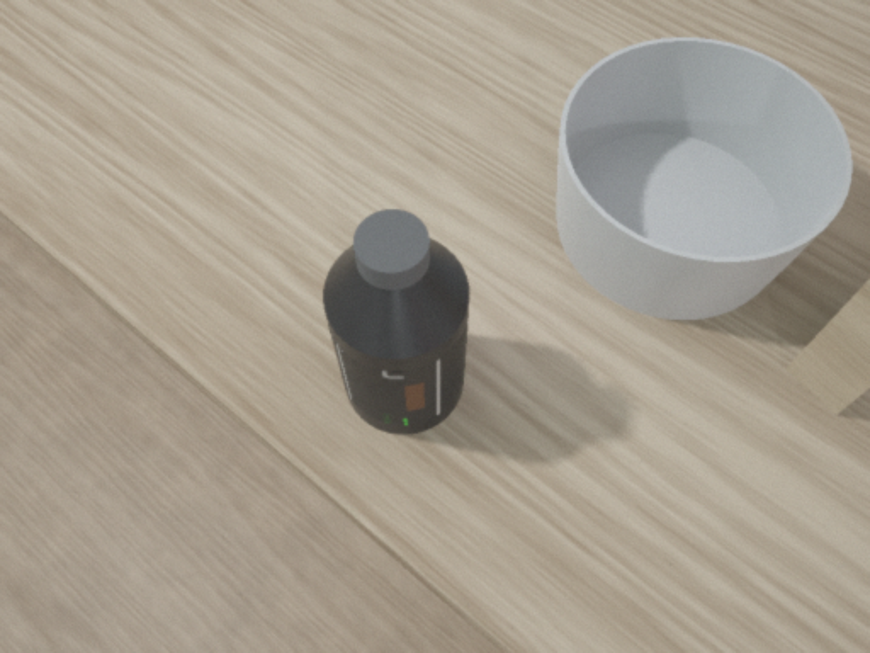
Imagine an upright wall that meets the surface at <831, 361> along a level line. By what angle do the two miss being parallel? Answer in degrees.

0

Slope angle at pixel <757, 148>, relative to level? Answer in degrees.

83

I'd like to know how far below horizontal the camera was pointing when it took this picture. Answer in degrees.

62

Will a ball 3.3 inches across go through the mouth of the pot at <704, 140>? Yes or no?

Yes.

